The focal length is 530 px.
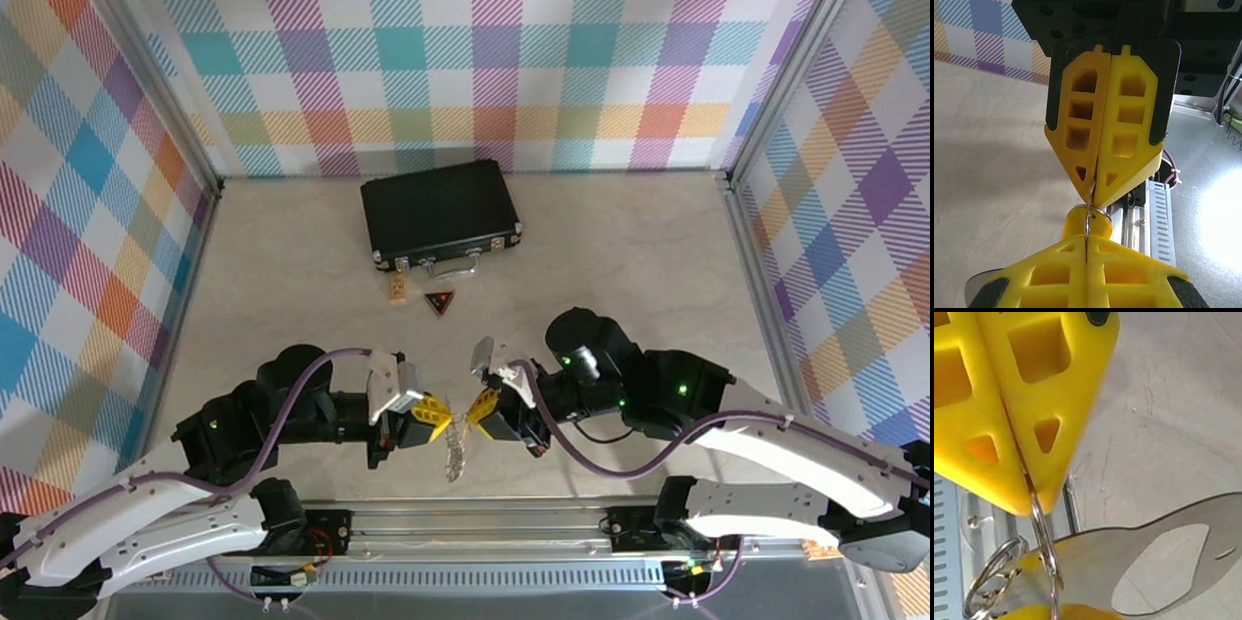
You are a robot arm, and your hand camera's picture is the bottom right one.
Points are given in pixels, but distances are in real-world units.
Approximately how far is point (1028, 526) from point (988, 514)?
1.49 inches

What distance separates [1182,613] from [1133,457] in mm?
127

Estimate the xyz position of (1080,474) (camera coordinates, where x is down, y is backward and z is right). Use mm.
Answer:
(7, -430, -7)

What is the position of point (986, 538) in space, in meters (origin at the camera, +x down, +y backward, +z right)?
(0.058, -0.418, -0.081)

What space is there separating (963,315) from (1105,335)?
2.6 centimetres

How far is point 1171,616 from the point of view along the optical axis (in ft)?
1.202

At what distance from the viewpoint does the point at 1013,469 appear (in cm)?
9.4

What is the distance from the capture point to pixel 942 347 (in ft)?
0.296

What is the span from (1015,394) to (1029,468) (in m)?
0.013

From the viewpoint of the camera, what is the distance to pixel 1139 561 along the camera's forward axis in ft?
1.271

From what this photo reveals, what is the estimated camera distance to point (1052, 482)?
97 millimetres

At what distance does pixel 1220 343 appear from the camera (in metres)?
0.464

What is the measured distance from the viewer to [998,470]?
0.094 m

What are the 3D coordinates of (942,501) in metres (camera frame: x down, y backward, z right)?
(0.030, -0.441, -0.123)

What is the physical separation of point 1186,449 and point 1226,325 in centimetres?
12.9

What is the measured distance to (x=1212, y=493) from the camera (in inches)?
15.76

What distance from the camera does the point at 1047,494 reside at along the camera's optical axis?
0.097 m

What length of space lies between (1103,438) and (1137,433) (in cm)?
2.9
